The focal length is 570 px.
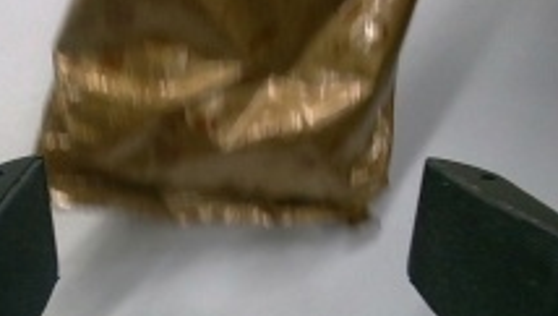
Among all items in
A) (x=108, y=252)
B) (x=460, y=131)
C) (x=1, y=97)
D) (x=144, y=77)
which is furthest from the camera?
(x=460, y=131)

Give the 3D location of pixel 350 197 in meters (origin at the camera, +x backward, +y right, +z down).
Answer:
(-0.149, 0.018, 0.010)

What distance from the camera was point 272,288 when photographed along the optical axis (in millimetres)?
146

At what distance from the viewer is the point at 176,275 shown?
14.2 centimetres

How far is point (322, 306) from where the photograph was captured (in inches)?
5.71

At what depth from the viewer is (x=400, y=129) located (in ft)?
0.63

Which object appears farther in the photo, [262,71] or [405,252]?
[405,252]

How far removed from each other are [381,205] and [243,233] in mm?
43

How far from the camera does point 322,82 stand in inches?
5.03

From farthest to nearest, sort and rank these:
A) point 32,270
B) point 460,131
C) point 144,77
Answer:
1. point 460,131
2. point 144,77
3. point 32,270

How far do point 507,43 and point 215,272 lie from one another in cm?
15.3

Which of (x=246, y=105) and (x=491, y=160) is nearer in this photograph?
(x=246, y=105)

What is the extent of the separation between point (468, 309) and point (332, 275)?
0.07 m

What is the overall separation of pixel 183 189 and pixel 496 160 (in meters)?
0.11

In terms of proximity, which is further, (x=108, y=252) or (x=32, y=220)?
(x=108, y=252)

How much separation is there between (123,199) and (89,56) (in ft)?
0.11

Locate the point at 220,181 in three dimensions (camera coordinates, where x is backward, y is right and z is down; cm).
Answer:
(-13.3, -1.4, 0.6)

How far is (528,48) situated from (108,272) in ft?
0.59

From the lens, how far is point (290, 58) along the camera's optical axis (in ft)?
0.41

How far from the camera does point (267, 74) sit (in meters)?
0.13

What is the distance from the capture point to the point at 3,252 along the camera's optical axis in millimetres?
82

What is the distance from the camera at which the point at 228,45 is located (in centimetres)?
12.1

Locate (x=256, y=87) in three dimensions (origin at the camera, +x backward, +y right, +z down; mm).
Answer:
(-125, -5, -15)
